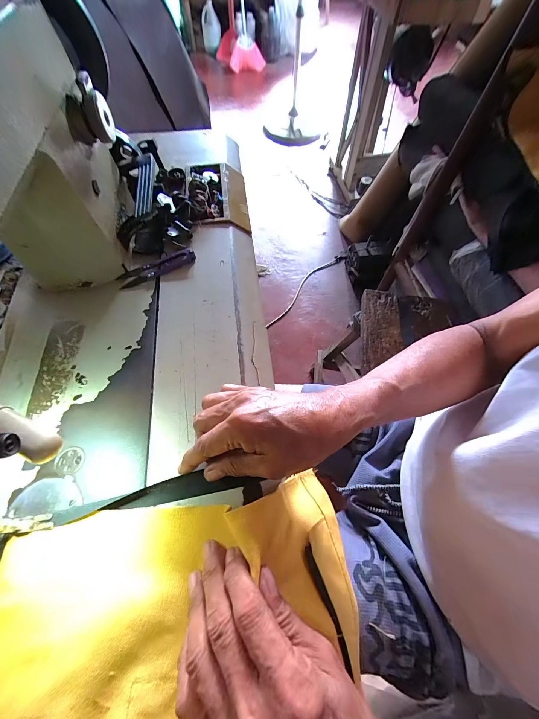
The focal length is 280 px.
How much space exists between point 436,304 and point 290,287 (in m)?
0.75

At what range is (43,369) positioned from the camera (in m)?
0.30

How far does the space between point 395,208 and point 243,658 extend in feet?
4.91

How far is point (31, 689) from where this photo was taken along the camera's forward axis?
17.7cm

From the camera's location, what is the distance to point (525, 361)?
252 mm

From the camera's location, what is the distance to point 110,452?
0.848ft

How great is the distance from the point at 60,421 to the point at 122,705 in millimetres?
218

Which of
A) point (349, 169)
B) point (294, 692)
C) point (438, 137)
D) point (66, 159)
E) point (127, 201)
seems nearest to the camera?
point (294, 692)

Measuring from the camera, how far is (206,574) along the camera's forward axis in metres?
0.19

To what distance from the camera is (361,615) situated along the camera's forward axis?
0.28 meters

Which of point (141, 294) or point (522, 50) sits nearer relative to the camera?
point (141, 294)

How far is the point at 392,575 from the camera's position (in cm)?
30.8

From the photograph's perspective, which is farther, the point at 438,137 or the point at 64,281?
the point at 438,137

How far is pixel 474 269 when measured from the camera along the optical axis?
67.4 centimetres

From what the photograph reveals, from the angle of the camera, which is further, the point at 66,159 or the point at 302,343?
the point at 302,343

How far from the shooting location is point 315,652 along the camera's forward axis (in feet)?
0.53

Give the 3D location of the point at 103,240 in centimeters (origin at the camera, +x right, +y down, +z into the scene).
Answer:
(-18.9, -13.6, 31.7)

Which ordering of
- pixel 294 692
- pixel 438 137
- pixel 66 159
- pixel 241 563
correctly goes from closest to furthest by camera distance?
pixel 294 692 → pixel 241 563 → pixel 66 159 → pixel 438 137

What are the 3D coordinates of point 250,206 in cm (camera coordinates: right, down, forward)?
(-12.9, -106.3, 193.1)

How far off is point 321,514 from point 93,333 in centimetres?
31.4

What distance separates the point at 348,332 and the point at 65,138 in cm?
74.7

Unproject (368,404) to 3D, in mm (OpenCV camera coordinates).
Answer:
(80, 36, 224)
